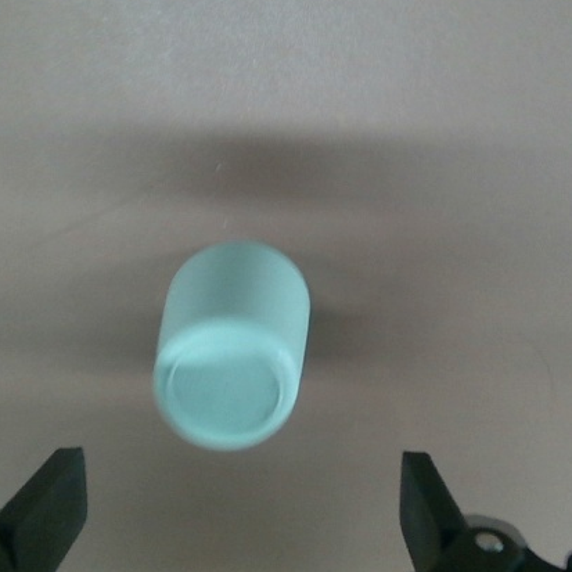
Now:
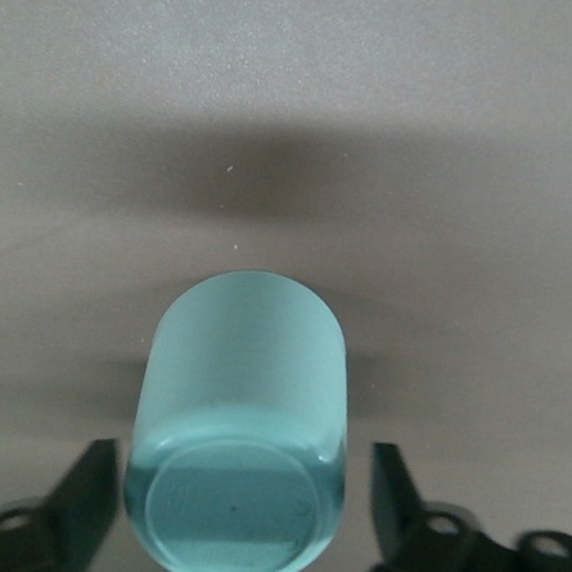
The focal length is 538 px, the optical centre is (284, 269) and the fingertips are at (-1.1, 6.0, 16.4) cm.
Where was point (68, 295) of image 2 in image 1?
[102, 264]
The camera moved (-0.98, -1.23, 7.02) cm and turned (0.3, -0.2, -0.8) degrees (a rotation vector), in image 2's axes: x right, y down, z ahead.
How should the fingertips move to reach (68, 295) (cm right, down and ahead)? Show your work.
In image 1: (102, 264)
Lens distortion: small
Corrected for the turn = (102, 264) rotated by (-0.3, 0.2, 0.8) degrees = (104, 264)
Parallax in x = 104 - 68 = 36 px
Pixels from centre = 104 - 284 = -180 px
Depth = (focal length * move right - pixels from centre * move ahead) / parallax = (538 * (-0.98) - (-180) * 7.02) / 36 = (-527.24 - (-1263.6)) / 36 = 736.36 / 36 = 20.5 cm
Right of the camera = (x - centre x) * depth / focal length = (68 - 284) * 20.5 / 538 = -8.2 cm
Down from the camera = (y - centre y) * depth / focal length = (295 - 269) * 20.5 / 538 = 1.0 cm
From the fingertips = (right, down, depth) - fingertips = (-8.2, 1.0, 20.5) - (-1.1, 6.0, 16.4) = (-7.1, -5.0, 4.1) cm
Between the fingers? no
